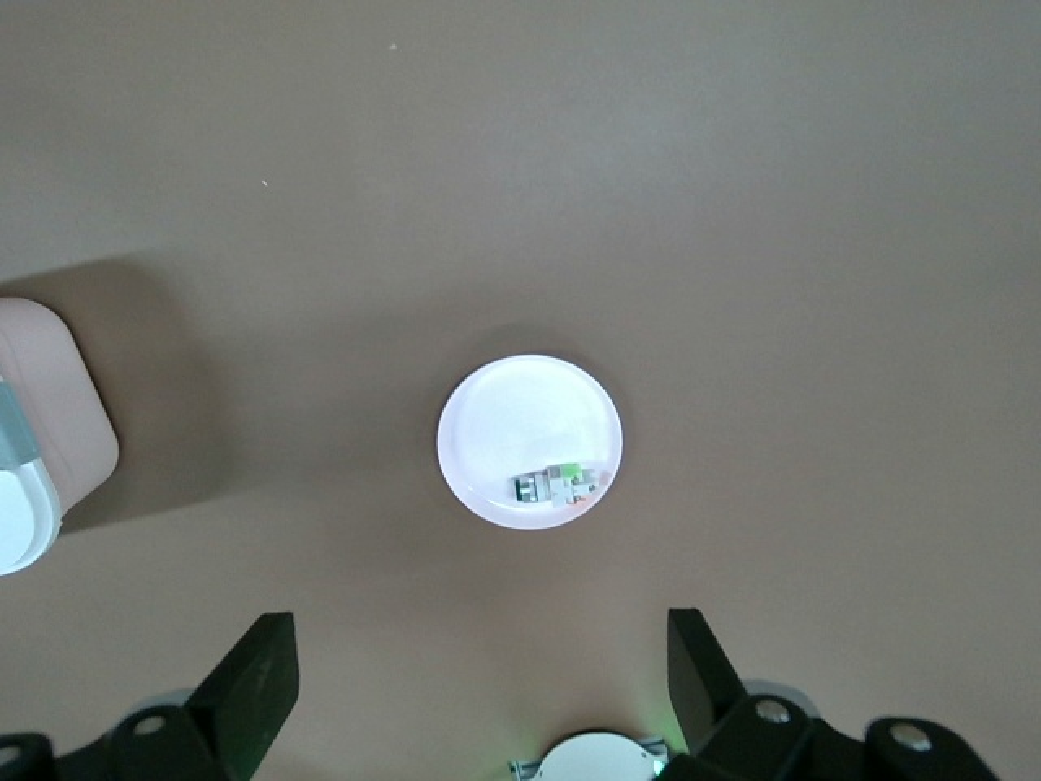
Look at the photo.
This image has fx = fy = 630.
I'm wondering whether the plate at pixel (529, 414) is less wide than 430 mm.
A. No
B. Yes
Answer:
B.
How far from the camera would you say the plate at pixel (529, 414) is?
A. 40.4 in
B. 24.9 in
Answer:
B.
